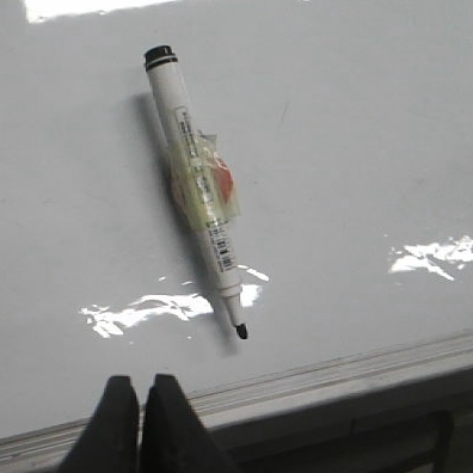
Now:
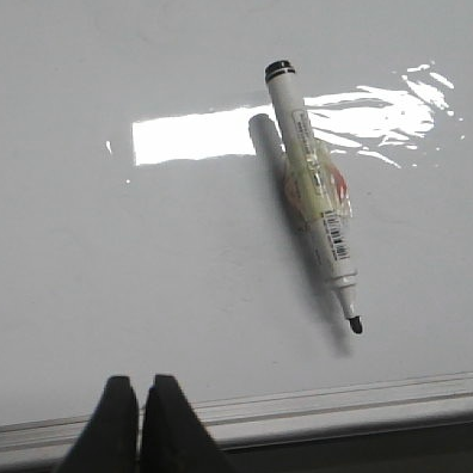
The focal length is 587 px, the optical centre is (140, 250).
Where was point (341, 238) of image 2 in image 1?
[226, 248]
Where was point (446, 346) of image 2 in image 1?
[325, 335]
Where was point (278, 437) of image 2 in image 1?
hidden
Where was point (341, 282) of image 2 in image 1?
[226, 293]
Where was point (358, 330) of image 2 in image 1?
[244, 336]
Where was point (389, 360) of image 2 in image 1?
[273, 353]
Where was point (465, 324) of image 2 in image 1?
[343, 311]
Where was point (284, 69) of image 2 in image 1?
[166, 58]
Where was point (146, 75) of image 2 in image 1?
[13, 52]
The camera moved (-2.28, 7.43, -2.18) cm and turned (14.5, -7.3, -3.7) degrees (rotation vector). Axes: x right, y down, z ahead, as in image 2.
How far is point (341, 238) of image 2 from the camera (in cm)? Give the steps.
Match in image 1: (226, 248)
Lens distortion: small
Corrected for the turn = (226, 248) rotated by (-14.5, 7.3, 3.7) degrees = (304, 410)
Disparity in y = 410 - 238 = 172 px
Pixels from centre = 410 - 250 = 160 px
Depth = (focal length * move down - pixels from centre * move ahead) / disparity = (587 * 7.43 - 160 * (-2.18)) / 172 = (4361.41 - (-348.8)) / 172 = 4710.21 / 172 = 27.4 cm
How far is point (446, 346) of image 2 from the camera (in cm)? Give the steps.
Match in image 1: (325, 335)
Lens distortion: small
Corrected for the turn = (325, 335) rotated by (-14.5, 7.3, 3.7) degrees = (418, 522)
Disparity in y = 522 - 346 = 176 px
Pixels from centre = 522 - 250 = 272 px
Depth = (focal length * move down - pixels from centre * move ahead) / disparity = (587 * 7.43 - 272 * (-2.18)) / 176 = (4361.41 - (-592.96)) / 176 = 4954.37 / 176 = 28.1 cm
